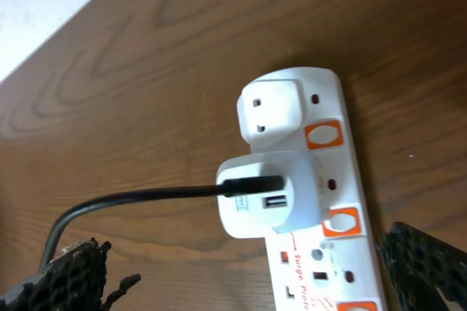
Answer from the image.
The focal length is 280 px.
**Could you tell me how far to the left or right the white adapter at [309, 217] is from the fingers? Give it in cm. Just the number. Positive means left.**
-4.0

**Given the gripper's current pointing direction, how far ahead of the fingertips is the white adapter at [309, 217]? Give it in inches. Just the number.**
2.0

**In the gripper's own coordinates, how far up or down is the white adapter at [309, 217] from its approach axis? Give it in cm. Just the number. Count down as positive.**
2.2

